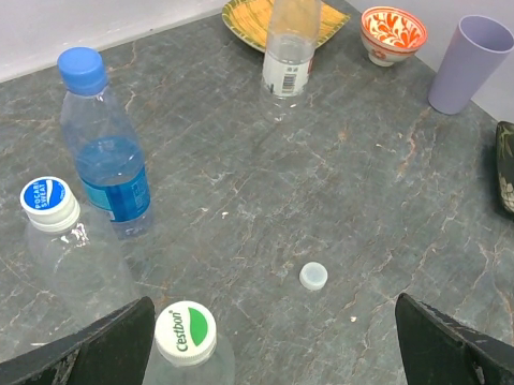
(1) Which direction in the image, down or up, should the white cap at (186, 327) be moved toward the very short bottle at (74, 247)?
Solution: up
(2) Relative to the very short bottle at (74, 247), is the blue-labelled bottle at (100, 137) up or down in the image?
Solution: up
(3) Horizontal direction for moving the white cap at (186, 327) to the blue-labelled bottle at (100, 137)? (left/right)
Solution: left
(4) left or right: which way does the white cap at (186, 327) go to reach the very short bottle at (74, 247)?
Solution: left
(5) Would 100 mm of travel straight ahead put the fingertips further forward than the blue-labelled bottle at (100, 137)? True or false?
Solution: false
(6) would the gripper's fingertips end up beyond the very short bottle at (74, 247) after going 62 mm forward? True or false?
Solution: false
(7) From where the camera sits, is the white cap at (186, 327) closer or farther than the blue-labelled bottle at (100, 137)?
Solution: closer
